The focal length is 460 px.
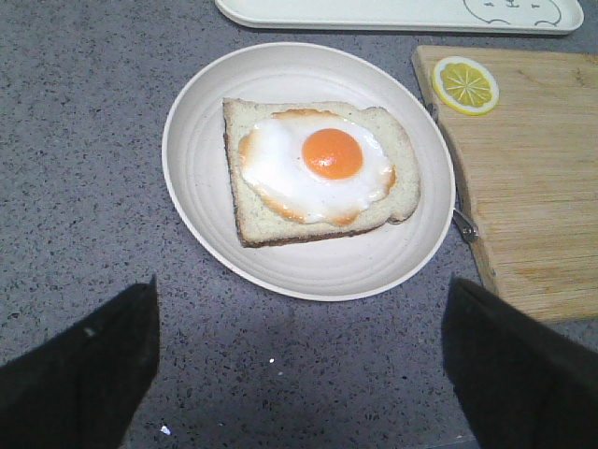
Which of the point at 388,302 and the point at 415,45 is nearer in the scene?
the point at 388,302

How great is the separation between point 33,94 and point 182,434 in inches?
9.34

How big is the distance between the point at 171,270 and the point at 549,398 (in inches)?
9.31

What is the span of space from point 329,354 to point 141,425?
0.356 ft

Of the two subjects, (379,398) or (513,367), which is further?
(379,398)

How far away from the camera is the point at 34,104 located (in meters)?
0.308

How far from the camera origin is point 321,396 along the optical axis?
10.35 inches

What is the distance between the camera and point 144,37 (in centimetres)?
35.4

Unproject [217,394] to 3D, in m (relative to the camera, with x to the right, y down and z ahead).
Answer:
(-0.045, 0.104, 0.252)

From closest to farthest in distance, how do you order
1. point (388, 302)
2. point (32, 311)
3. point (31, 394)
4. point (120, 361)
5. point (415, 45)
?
point (31, 394) < point (120, 361) < point (32, 311) < point (388, 302) < point (415, 45)

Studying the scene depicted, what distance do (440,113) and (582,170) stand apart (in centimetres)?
12.6

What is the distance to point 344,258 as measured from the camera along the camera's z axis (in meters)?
0.302

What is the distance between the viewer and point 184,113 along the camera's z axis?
30.7 cm

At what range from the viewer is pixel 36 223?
0.273 meters

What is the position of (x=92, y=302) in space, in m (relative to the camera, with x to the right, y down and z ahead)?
(-0.116, 0.056, 0.260)

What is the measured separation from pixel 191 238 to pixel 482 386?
0.227 m

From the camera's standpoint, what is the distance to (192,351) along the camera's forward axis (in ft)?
0.850

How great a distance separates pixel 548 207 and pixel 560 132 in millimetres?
81

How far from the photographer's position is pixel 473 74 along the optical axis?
39.4 centimetres

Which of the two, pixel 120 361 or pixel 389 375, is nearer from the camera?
pixel 120 361

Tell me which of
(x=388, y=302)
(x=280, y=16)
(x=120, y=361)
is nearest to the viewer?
(x=120, y=361)

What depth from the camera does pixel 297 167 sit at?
300 millimetres

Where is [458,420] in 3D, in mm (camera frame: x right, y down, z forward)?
(94, 128, 273)
